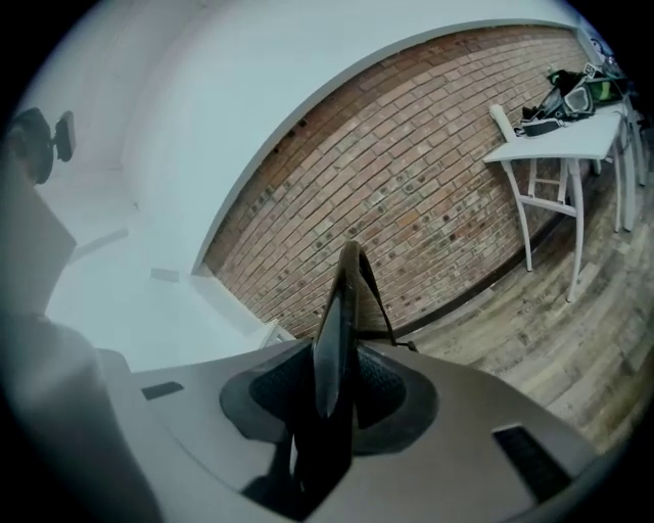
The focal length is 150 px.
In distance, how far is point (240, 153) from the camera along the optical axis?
54.9 centimetres

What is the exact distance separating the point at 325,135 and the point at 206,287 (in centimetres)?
129.2

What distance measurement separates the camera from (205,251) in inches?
36.12

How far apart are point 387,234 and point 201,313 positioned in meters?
1.322

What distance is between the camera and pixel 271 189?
741mm

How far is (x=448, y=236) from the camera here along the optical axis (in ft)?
2.242

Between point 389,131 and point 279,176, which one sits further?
point 279,176

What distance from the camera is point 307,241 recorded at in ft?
2.733

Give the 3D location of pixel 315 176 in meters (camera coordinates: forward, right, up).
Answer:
(0.682, -0.078, 0.422)

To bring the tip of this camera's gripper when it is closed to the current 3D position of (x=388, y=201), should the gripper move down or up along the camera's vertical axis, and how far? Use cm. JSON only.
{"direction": "up", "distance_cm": 34.6}

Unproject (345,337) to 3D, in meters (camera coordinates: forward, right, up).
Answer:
(0.097, 0.010, -0.050)

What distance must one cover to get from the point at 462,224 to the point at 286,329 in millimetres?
1394

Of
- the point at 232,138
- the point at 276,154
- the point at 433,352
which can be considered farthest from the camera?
the point at 433,352

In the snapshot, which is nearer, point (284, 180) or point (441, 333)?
point (284, 180)

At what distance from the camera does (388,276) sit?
836 mm

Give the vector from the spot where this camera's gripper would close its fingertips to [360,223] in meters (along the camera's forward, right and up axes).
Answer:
(0.637, 0.150, 0.253)

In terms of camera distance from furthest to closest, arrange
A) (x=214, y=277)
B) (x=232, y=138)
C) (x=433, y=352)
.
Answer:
(x=214, y=277) > (x=433, y=352) > (x=232, y=138)

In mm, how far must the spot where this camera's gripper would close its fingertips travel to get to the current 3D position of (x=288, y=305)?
1031

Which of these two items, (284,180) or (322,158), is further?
(284,180)

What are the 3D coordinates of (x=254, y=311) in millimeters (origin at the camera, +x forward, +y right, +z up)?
(1160, -628, -393)

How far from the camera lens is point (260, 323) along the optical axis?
1.183 meters

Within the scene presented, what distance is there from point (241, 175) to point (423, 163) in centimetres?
84.5

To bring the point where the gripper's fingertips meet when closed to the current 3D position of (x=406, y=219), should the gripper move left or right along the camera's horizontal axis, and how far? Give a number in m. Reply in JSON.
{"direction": "right", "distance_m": 0.373}

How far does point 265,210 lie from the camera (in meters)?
0.797

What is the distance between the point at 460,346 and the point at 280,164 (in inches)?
53.85

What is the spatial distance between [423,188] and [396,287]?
0.551 m

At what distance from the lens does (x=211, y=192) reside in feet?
2.110
